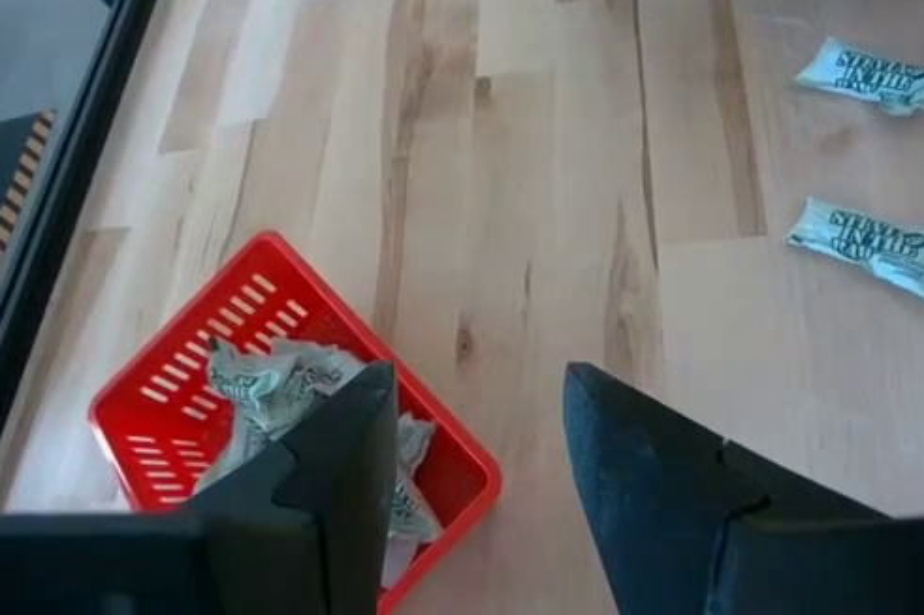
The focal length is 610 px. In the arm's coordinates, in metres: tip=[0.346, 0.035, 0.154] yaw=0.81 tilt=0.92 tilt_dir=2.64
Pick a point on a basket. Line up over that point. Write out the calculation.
Basket: pixel (177, 380)
Spot straight below the gripper: (579, 520)
Gap right in the picture ~ -0.168 m
Gap up in the picture ~ 0.063 m
Picture right, in the arm's axes = (cos(yaw), sin(yaw)) = (cos(0.81), sin(0.81)) = (0.689, 0.724)
Picture up, in the arm's axes = (-sin(yaw), cos(yaw)) = (-0.724, 0.689)
Move = gap right * picture right + gap up * picture up = -0.168 * (0.689, 0.724) + 0.063 * (-0.724, 0.689) = (-0.161, -0.078) m
New position = tip + move = (0.346, 0.035) + (-0.161, -0.078) = (0.185, -0.043) m
Length of the move = sqrt((-0.161)**2 + (-0.078)**2) = 0.179 m
Lined up before the move (within 0.02 m)? 0.179 >= 0.02, so no
